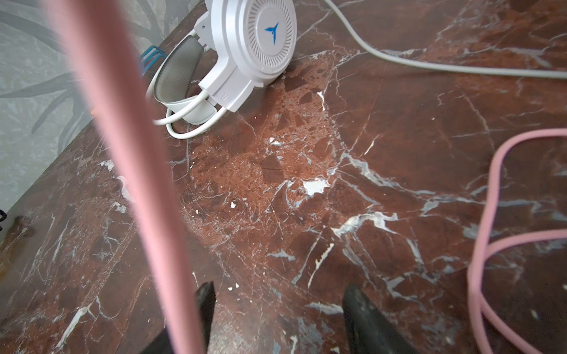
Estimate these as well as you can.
Operator: Depth reading at pixel (x=95, y=51)? Report lengths in inches. Round it. Say it as you would aloud.
Robot: Three inches.
Operator: What's the distance from my viewpoint to pixel (x=420, y=254)? Report lengths in inches. Round it. Say it as you would aloud.
Robot: Five inches.
Operator: I want to know how far pixel (x=466, y=199) is from the camera. Report lengths in inches. Round it. Say it as you would aloud.
Robot: Five inches.
Operator: I'm trying to figure out if pixel (x=174, y=166) or pixel (x=284, y=253) is closer to the camera. Which?
Robot: Pixel (x=284, y=253).
Operator: What is the distance between the camera and pixel (x=489, y=137)? Report lengths in inches. Round it. Say it as you would aloud.
Robot: Five inches.
Operator: Give the 3D distance separating pixel (x=95, y=51) and pixel (x=284, y=253). Report lengths in inches. Round it. Say it as you would aloud.
Robot: Six inches.
Operator: What depth would a depth sensor at the camera report for pixel (x=489, y=189)? Report lengths in inches. Round it. Say it as you would aloud.
Robot: Five inches.
Operator: For the log: distance between pixel (x=489, y=137) and pixel (x=466, y=199)? Report lengths in inches. Round it. Say it as you would aloud.
Robot: Two inches.
